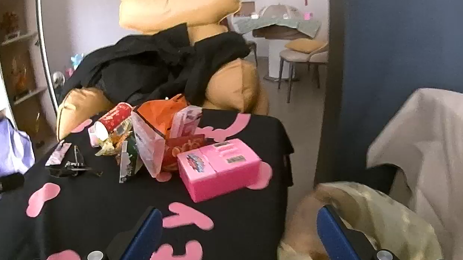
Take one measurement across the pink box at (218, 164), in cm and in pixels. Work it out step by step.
Actual span ≈ 7.9 cm
Opposite edges: (213, 144), (227, 192)
Span in the image = sqrt((227 - 213)^2 + (192 - 144)^2) = 50 px
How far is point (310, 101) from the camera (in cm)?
221.7
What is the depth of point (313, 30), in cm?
207.0
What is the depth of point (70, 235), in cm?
24.6
